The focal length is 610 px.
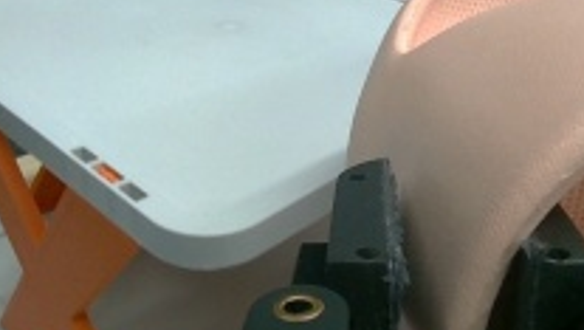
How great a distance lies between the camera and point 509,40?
0.321 ft

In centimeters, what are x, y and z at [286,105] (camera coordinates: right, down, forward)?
(-0.1, -2.3, 24.5)

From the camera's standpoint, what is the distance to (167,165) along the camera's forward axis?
20.6cm

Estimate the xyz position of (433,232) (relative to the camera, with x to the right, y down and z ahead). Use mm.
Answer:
(21, 10, 89)

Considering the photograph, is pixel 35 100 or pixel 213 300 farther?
pixel 213 300

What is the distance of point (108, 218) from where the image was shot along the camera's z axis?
198 mm

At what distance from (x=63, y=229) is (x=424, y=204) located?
18.1 centimetres

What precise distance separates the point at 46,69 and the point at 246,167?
0.348ft

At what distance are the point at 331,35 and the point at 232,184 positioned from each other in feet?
0.47

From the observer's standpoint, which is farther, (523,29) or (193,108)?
(193,108)

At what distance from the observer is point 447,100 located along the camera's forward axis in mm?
103

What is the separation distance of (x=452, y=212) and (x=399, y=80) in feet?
0.20

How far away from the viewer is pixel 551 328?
0.07m

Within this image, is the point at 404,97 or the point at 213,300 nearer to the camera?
the point at 404,97

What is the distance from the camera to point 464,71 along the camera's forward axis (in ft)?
0.34

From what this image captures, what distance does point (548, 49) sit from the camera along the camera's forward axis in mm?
87

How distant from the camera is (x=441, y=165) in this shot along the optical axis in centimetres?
9.2

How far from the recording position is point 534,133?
7.7 cm

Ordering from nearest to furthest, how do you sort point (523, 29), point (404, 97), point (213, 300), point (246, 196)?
point (523, 29), point (404, 97), point (246, 196), point (213, 300)

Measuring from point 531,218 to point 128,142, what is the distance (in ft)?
0.54

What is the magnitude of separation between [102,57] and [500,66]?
214mm

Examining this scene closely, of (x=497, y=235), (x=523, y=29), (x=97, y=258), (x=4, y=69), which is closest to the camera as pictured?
(x=497, y=235)

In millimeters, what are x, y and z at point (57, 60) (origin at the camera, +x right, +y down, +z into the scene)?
(-95, -43, 268)
